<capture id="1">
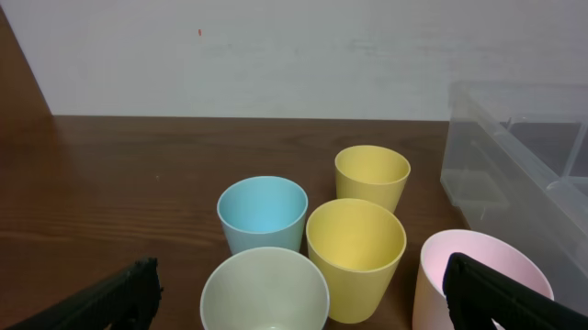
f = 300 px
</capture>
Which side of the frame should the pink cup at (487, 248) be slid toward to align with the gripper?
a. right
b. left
b
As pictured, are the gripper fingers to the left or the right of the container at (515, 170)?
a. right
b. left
b
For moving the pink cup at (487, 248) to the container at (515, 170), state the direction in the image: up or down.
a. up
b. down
a
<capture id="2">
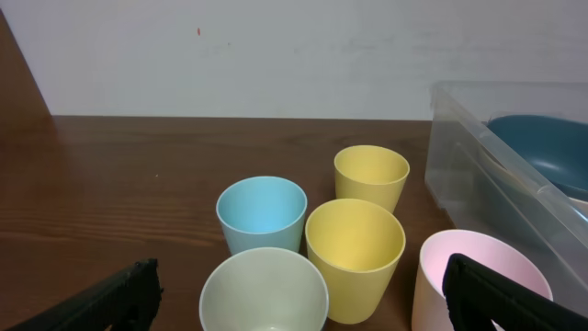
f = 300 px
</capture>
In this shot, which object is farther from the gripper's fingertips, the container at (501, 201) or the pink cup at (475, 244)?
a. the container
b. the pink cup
a
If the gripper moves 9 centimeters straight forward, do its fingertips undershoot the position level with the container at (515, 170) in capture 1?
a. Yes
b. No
a
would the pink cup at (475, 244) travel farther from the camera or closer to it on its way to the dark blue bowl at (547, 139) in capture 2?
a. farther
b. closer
a
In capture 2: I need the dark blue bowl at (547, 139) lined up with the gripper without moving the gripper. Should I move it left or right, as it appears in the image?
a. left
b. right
a
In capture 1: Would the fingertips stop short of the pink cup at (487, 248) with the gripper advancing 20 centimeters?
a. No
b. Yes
a
